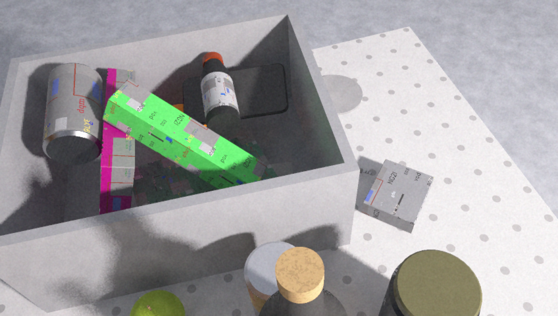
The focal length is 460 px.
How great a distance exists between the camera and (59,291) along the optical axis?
0.546 metres

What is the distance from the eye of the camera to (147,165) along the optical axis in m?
0.639

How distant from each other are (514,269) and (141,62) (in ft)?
1.898

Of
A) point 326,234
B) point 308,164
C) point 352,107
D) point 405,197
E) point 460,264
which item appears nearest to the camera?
point 460,264

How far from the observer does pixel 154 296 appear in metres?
0.530

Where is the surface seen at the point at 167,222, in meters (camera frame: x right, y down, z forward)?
(-0.117, 0.068, 0.481)

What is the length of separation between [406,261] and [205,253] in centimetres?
23.7

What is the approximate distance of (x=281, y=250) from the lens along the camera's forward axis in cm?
48.3

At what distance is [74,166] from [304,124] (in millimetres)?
368

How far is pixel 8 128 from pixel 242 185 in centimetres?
30.7

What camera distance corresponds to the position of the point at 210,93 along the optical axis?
594 millimetres

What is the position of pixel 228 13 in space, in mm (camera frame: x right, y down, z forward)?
(-272, -770, 2443)

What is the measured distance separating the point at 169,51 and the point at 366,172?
33.8cm

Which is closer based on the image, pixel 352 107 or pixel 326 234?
pixel 326 234

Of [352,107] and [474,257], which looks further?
[352,107]

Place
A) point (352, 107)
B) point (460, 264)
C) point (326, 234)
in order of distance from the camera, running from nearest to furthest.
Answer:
point (460, 264) → point (326, 234) → point (352, 107)

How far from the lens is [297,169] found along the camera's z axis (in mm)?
693

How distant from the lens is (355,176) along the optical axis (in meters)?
0.489

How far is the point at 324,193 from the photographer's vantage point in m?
0.503

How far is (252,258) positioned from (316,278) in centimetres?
21.4

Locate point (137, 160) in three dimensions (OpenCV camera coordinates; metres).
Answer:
(-0.224, 0.004, 0.723)

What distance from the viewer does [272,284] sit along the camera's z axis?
461mm
